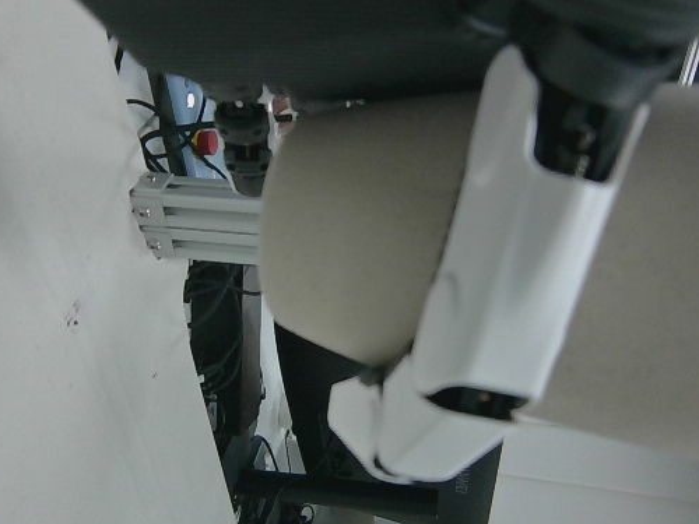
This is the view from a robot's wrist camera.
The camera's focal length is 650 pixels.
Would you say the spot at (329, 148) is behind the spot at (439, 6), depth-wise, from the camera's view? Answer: yes
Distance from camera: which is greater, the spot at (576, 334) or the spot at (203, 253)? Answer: The spot at (203, 253) sits farther back.
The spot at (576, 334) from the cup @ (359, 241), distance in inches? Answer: Somewhere around 1.4 in.
